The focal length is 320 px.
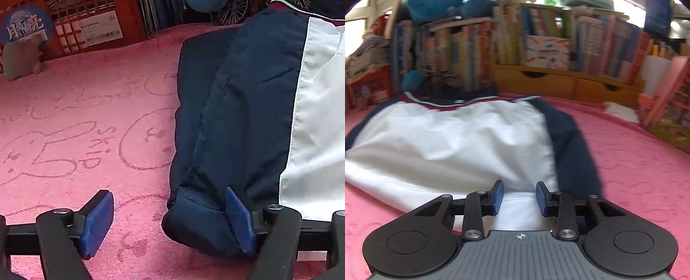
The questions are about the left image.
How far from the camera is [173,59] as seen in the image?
1.113 ft

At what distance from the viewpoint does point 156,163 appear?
0.205 meters

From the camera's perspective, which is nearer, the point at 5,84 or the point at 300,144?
the point at 300,144

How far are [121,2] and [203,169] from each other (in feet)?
1.037

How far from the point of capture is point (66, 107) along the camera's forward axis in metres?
0.303

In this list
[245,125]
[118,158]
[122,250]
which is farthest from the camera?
[118,158]

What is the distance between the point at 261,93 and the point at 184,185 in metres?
0.080

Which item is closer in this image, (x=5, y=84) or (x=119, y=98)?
(x=119, y=98)

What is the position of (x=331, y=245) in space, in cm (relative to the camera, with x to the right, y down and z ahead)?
(4.5, 3.1, 7.9)

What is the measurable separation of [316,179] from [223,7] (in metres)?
0.311

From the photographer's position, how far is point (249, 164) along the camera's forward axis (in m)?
0.158

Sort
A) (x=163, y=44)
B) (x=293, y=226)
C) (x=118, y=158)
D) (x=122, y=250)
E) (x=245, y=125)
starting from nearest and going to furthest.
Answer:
1. (x=293, y=226)
2. (x=122, y=250)
3. (x=245, y=125)
4. (x=118, y=158)
5. (x=163, y=44)

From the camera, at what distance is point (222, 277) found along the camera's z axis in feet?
0.431

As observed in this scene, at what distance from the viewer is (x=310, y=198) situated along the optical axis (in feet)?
0.478

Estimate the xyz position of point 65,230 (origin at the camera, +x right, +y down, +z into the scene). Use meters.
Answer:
(-0.032, 0.028, 0.091)

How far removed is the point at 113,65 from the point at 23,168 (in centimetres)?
18.1

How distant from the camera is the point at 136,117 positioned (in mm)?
257

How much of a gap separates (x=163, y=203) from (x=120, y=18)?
31.0 cm

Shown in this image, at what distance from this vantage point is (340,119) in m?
0.165

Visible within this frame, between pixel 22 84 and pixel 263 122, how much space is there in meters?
0.343

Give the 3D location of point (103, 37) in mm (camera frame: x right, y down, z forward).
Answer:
(-97, -143, 421)

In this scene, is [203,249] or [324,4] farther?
[324,4]

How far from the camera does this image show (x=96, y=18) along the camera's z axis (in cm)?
40.5
